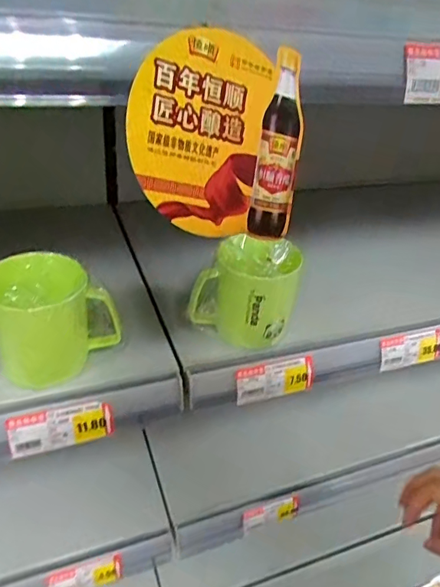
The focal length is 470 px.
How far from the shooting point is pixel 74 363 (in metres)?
0.444

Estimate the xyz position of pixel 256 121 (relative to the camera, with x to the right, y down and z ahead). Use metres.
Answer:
(0.019, -0.088, 0.241)

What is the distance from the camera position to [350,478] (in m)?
0.740

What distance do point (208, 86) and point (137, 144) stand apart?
0.046m

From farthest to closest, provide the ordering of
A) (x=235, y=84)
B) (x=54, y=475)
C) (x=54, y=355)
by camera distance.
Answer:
1. (x=54, y=475)
2. (x=54, y=355)
3. (x=235, y=84)

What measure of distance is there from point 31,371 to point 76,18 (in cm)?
49.8

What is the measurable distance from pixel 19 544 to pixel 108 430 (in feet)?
1.205

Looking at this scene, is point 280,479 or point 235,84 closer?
point 235,84

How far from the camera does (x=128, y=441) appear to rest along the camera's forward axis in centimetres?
73.3

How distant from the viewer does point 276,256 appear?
1.575 ft

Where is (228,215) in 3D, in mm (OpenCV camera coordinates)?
(4, -41, 246)

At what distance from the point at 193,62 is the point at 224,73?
0.055 feet

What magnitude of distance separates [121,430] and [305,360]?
1.190 feet

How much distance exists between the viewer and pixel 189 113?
22.3cm

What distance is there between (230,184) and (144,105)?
0.057 m

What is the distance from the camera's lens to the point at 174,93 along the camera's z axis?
0.715 feet

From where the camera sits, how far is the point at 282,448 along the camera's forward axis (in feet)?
2.832

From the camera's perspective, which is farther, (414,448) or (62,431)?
(414,448)

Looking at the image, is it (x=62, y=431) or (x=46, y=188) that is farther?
(x=46, y=188)

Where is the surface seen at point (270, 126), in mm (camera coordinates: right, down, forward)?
(26, -88, 246)

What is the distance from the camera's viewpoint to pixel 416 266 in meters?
0.860

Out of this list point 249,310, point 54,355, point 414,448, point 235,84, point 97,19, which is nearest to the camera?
point 235,84

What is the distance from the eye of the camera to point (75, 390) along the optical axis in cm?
42.8
